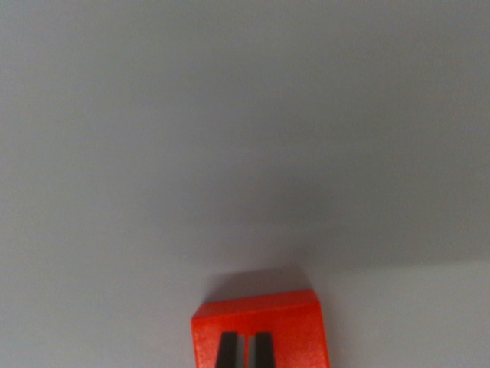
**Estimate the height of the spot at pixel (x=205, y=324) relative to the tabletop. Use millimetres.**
Its height is 20 mm.

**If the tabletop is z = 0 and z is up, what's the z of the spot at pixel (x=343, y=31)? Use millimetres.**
It's 0 mm up.

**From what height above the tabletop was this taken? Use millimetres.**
It's 178 mm up.

